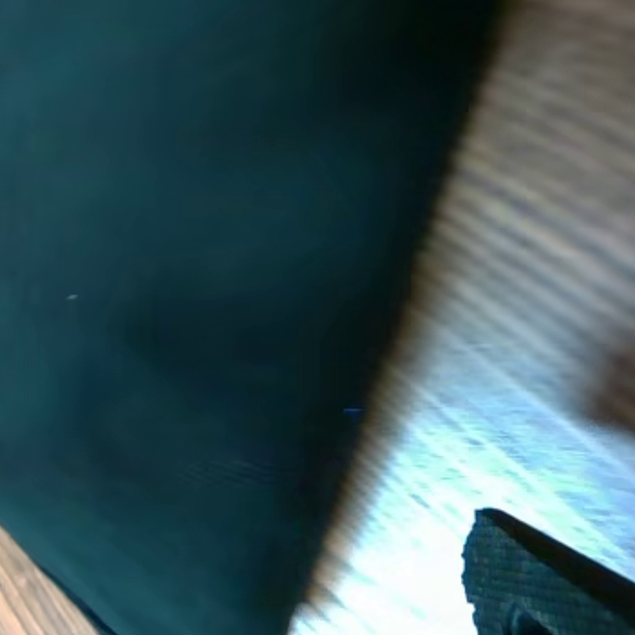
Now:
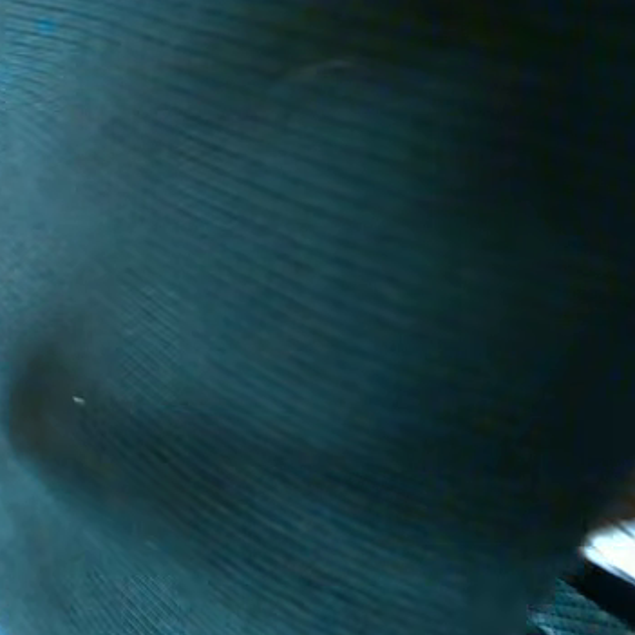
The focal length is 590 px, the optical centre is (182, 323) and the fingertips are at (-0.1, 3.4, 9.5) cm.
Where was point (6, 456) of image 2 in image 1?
[24, 369]
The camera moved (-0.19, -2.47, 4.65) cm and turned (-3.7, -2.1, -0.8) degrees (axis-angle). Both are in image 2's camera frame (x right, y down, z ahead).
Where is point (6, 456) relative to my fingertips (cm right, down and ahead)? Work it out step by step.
In image 1: (24, 369)
Lens distortion: small
With the camera's turn undone = (24, 369) rotated by (3.7, 2.1, 0.8) degrees = (47, 329)
Shift in y = 329 - 456 = -127 px
Pixels from centre = 329 - 323 = 6 px
Depth = (focal length * move down - pixels from centre * move ahead) / shift = (590 * (-2.47) - 6 * 4.65) / (-127) = (-1457.3 - 27.9) / (-127) = -1485.2 / (-127) = 11.7 cm
Right of the camera = (x - centre x) * depth / focal length = (6 - 182) * 11.7 / 590 = -3.5 cm
Down from the camera = (y - centre y) * depth / focal length = (456 - 323) * 11.7 / 590 = 2.6 cm
From the fingertips = (right, down, depth) - fingertips = (-3.5, 2.6, 11.7) - (-0.1, 3.4, 9.5) = (-3.4, -0.8, 2.2) cm
Would the fingertips close on that exact spot? no
